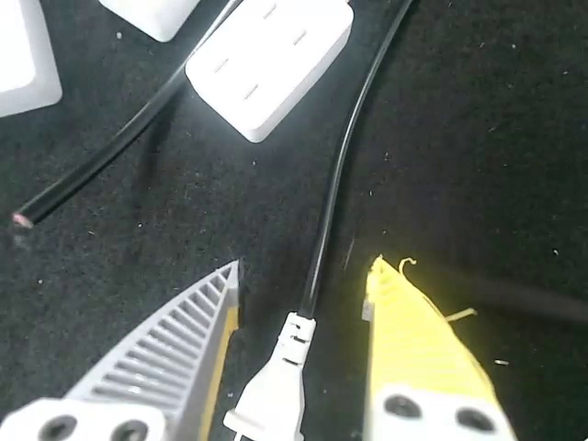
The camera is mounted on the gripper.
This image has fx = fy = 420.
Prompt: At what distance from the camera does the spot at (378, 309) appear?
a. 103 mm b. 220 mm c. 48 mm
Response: a. 103 mm

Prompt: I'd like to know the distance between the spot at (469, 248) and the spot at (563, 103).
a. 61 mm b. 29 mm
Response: a. 61 mm

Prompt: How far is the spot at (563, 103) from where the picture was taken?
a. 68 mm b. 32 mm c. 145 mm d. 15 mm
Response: c. 145 mm

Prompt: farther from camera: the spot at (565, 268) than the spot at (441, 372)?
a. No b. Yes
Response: b. Yes

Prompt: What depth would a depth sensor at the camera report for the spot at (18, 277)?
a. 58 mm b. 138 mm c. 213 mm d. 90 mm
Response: b. 138 mm

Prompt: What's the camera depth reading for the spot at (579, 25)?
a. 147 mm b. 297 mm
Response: a. 147 mm

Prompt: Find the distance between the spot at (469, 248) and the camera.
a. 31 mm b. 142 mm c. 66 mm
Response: b. 142 mm

